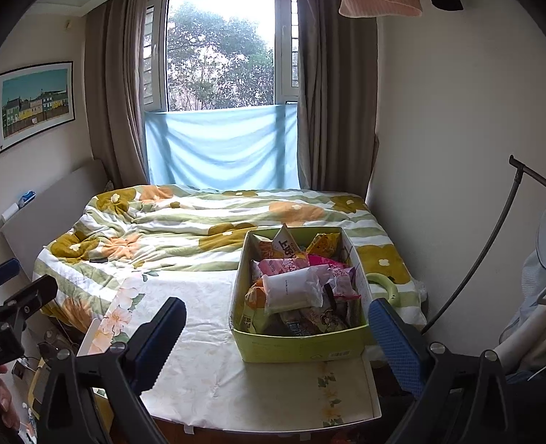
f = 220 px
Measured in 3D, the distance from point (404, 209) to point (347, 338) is 3.1 feet.
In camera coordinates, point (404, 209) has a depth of 3.4 feet.
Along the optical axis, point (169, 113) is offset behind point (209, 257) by 1.7 feet.
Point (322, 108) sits 4.2 feet from the camera.
